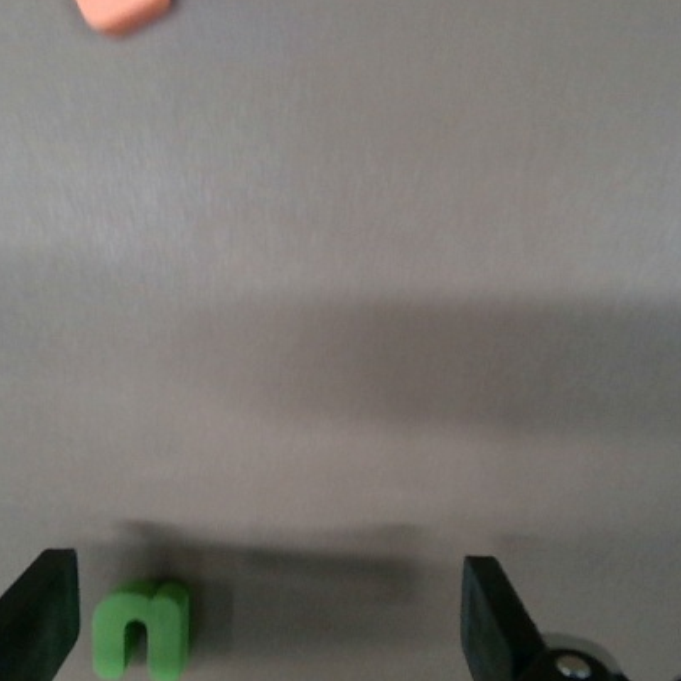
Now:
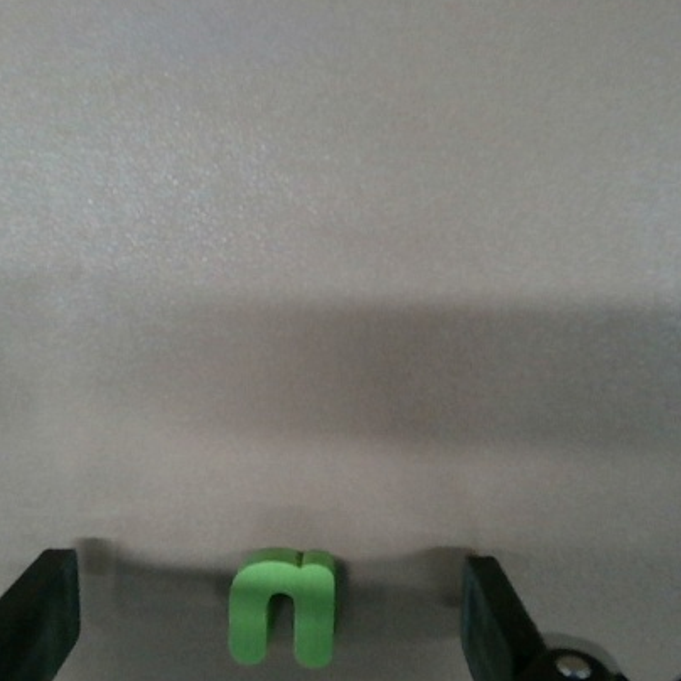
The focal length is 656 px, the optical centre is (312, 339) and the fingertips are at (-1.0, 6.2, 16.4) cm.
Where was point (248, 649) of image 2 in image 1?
[109, 668]
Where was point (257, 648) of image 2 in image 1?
[115, 667]
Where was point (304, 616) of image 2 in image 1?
[155, 641]
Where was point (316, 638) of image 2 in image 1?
[165, 659]
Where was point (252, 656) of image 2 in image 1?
[112, 674]
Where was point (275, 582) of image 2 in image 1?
[130, 612]
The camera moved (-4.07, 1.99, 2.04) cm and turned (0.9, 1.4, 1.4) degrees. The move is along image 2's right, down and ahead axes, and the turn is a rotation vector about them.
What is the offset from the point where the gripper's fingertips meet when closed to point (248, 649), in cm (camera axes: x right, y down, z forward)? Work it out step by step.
Same point in image 1: (109, 668)
Lens distortion: small
Corrected for the turn = (109, 668) rotated by (-0.9, -1.4, -1.4) degrees = (98, 689)
Disparity in x = 98 − 248 = -150 px
Pixels from centre = 98 − 312 = -214 px
Depth = (focal length × move right − pixels from centre × move ahead) ÷ disparity = (656 × (-4.07) − (-214) × 2.04) ÷ (-150) = (-2669.92 − (-436.56)) ÷ (-150) = -2233.36 ÷ (-150) = 14.9 cm
Right of the camera = (x − centre x) × depth ÷ focal length = (248 − 312) × 14.9 ÷ 656 = -1.5 cm
Down from the camera = (y − centre y) × depth ÷ focal length = (649 − 339) × 14.9 ÷ 656 = 7.0 cm
Offset = (right, down, depth) − fingertips = (-1.5, 7.0, 14.9) − (-1.0, 6.2, 16.4) = (-0.5, 0.8, -1.5) cm
Is that point where the fingertips would close? yes
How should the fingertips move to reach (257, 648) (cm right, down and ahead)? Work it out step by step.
Same point in image 1: (115, 667)
Lens distortion: small
Corrected for the turn = (115, 667) rotated by (-0.9, -1.4, -1.4) degrees = (104, 688)
Disparity in x = 104 − 257 = -153 px
Pixels from centre = 104 − 312 = -208 px
Depth = (focal length × move right − pixels from centre × move ahead) ÷ disparity = (656 × (-4.07) − (-208) × 2.04) ÷ (-153) = (-2669.92 − (-424.32)) ÷ (-153) = -2245.6 ÷ (-153) = 14.7 cm
Right of the camera = (x − centre x) × depth ÷ focal length = (257 − 312) × 14.7 ÷ 656 = -1.2 cm
Down from the camera = (y − centre y) × depth ÷ focal length = (648 − 339) × 14.7 ÷ 656 = 6.9 cm
Offset = (right, down, depth) − fingertips = (-1.2, 6.9, 14.7) − (-1.0, 6.2, 16.4) = (-0.2, 0.7, -1.7) cm
Is that point where the fingertips would close? yes
